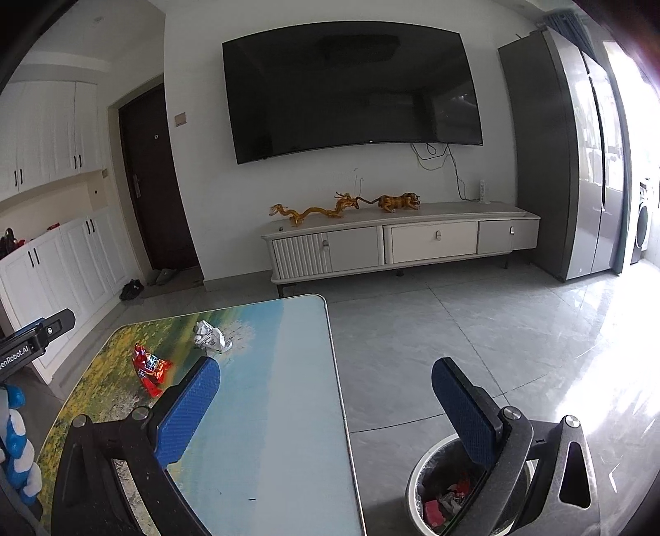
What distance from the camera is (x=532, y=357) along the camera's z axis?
74.5 centimetres

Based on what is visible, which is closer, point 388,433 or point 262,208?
point 388,433

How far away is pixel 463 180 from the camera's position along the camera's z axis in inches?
56.16

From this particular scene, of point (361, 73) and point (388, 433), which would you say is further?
point (361, 73)

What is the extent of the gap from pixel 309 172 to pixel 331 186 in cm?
15.3

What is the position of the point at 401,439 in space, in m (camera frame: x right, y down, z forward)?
(0.224, 0.442, 0.618)

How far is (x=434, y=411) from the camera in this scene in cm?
67.9

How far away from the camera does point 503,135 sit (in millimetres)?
1244

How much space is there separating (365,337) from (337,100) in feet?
4.135

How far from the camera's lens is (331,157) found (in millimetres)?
1359

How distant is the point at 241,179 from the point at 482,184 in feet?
5.200

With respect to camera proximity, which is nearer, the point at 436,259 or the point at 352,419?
the point at 352,419

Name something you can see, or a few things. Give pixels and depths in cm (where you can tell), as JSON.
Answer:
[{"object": "table", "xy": [268, 433], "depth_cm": 29.9}, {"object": "red wrapper", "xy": [149, 368], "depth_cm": 35.0}, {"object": "round bin", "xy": [417, 483], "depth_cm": 31.4}, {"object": "grey fridge", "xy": [578, 165]}, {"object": "white wrapper", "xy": [211, 337], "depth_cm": 43.9}]

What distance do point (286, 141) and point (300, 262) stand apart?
69.7 cm

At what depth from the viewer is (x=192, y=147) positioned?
1269 mm

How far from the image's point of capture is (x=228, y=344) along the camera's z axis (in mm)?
478

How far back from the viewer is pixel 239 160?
4.242 ft

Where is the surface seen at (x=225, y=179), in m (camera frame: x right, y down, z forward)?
(-0.603, -0.653, 1.380)
